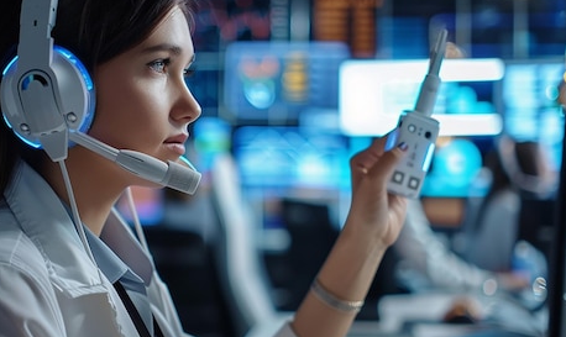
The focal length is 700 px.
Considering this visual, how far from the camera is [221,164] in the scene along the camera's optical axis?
8.95 ft

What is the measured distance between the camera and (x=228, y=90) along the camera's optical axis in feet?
18.4

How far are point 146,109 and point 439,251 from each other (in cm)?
236

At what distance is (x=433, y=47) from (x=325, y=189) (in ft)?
14.4

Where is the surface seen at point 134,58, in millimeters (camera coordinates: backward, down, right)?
(-843, -132, -179)

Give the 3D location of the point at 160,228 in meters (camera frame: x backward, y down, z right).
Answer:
(-3.10, 0.27, -0.55)

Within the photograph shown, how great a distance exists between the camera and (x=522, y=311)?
6.94 feet

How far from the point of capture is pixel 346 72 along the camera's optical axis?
5.31 metres

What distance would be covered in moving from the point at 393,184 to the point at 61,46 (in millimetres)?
586

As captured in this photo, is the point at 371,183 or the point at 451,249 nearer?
the point at 371,183

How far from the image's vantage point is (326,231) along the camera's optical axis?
2848 millimetres

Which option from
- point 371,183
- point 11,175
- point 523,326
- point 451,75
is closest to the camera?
point 11,175

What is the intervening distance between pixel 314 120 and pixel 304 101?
167mm

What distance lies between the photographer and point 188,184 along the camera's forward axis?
848mm

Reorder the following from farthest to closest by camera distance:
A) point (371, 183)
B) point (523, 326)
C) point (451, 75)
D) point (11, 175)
point (451, 75) → point (523, 326) → point (371, 183) → point (11, 175)

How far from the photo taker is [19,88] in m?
0.76

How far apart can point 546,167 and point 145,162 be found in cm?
296

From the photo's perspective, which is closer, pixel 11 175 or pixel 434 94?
pixel 11 175

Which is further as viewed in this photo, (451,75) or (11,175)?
(451,75)

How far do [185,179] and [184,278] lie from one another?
236 centimetres

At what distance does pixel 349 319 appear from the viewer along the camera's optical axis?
114 centimetres

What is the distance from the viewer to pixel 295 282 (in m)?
2.80

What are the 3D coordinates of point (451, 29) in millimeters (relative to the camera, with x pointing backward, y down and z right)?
(-5582, -1093, 1320)
